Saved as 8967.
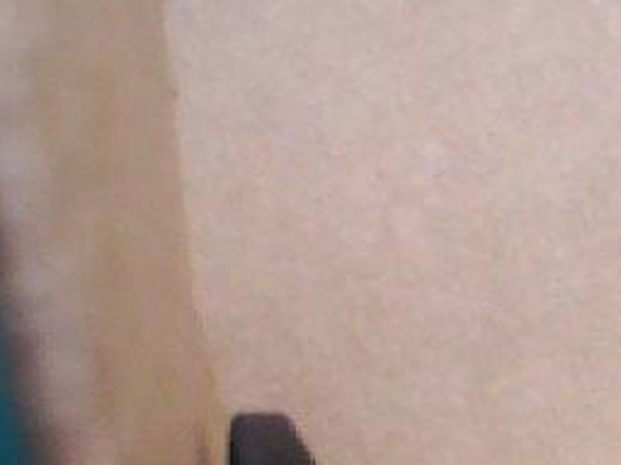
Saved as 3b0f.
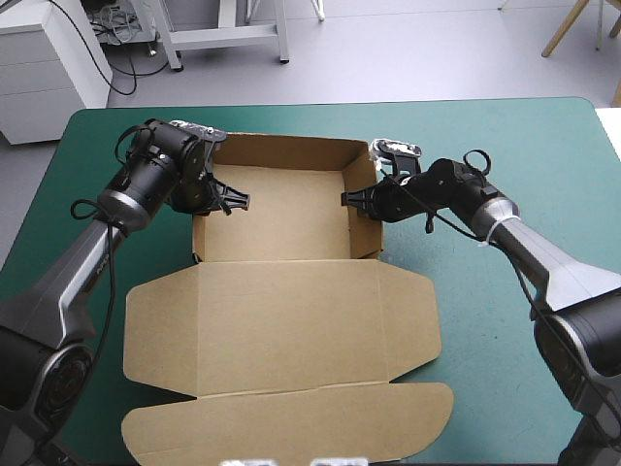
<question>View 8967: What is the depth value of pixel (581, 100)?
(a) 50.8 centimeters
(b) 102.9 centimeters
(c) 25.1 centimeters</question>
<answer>c</answer>
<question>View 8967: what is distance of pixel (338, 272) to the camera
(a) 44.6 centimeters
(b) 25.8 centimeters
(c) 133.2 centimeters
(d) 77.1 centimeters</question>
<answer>b</answer>
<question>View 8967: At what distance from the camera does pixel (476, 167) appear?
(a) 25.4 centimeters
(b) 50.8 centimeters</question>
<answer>a</answer>
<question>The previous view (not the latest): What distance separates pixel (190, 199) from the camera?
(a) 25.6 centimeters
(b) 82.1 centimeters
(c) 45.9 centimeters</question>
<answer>a</answer>
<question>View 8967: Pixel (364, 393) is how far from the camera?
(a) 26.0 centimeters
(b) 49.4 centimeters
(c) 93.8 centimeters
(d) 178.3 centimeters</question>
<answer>a</answer>
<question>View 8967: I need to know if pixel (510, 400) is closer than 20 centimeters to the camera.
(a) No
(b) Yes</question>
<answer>a</answer>
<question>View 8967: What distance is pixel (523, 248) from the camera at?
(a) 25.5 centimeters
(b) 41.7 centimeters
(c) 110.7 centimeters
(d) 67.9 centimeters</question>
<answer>a</answer>
